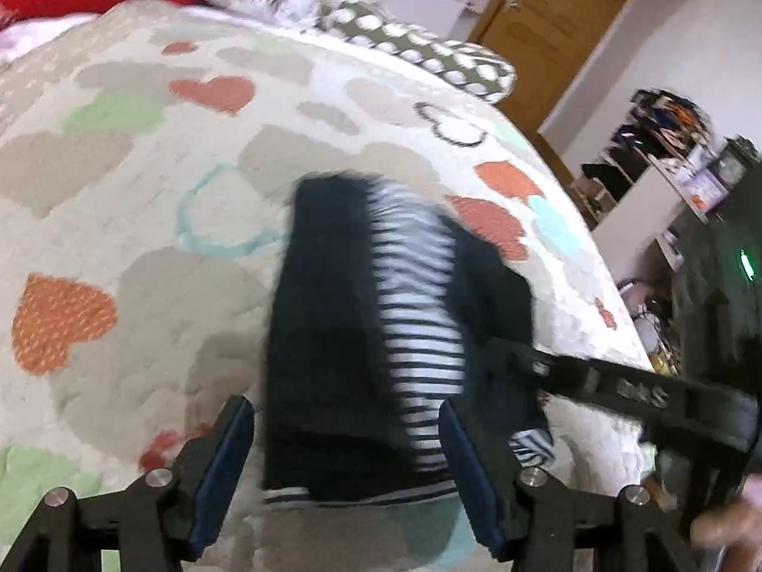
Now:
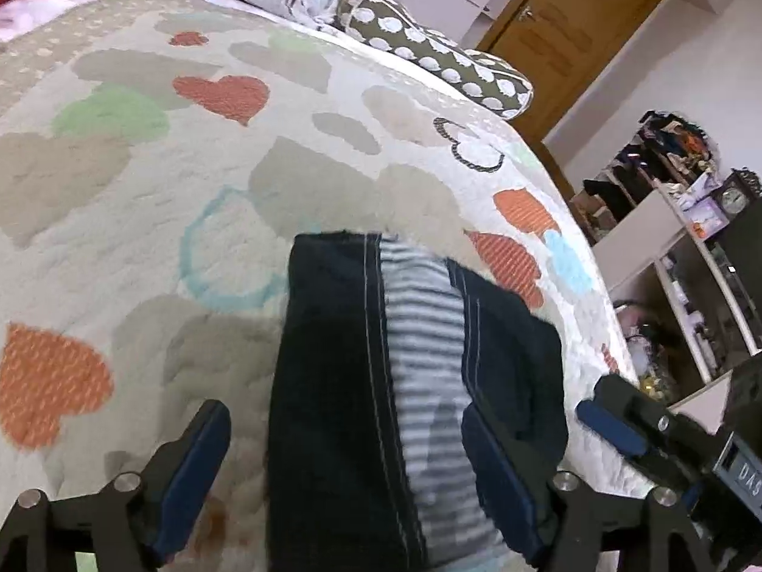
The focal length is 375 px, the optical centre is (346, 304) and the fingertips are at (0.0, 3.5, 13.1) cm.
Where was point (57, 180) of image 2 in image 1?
[67, 167]
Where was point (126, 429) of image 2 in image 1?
[129, 351]
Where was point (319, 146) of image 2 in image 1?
[303, 130]
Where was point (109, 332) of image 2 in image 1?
[115, 277]
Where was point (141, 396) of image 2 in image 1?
[142, 324]
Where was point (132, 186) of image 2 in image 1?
[134, 168]
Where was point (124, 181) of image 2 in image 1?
[127, 164]
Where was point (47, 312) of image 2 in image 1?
[60, 266]
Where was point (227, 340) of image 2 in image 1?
[218, 279]
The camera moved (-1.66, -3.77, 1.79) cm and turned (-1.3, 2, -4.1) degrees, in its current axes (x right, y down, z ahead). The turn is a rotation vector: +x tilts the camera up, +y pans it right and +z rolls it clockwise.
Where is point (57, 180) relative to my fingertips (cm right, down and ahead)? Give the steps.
In image 1: (67, 167)
Lens distortion: too large to triangulate
Depth ≈ 16.4 cm
Right of the camera ≈ -17.1 cm
Down from the camera ≈ -7.3 cm
Offset = (right, down, depth) - fingertips = (-17.1, -7.3, 16.4) - (0.0, 3.5, 13.1) = (-17.1, -10.8, 3.3) cm
Would closing now pinch that exact spot? no
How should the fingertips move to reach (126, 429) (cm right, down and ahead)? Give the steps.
In image 1: (129, 351)
Lens distortion: too large to triangulate
Depth ≈ 12.3 cm
Right of the camera ≈ -8.6 cm
Down from the camera ≈ 4.9 cm
Offset = (right, down, depth) - fingertips = (-8.6, 4.9, 12.3) - (0.0, 3.5, 13.1) = (-8.6, 1.4, -0.8) cm
Would closing now pinch that exact spot? no
